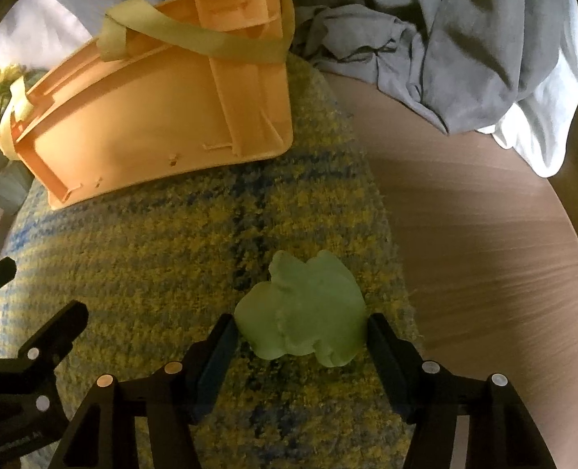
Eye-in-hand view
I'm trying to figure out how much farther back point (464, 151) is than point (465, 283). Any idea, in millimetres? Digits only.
67
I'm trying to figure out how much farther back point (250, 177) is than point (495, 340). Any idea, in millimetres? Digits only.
76
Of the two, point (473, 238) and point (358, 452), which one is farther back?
point (473, 238)
